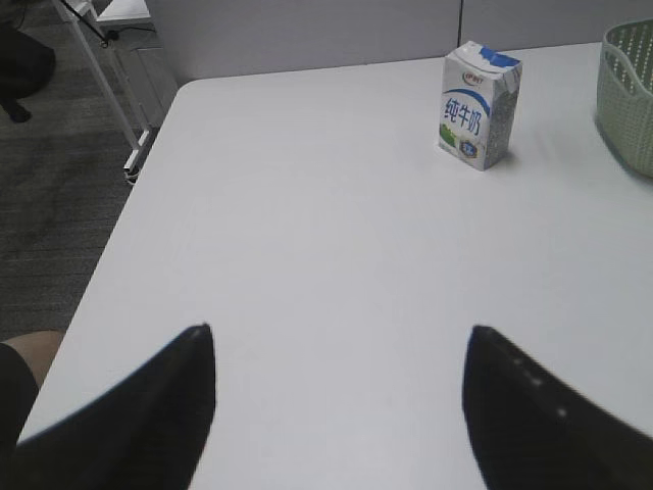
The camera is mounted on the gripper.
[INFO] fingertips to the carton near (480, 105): Right: 130 mm / up: 14 mm / forward: 353 mm.
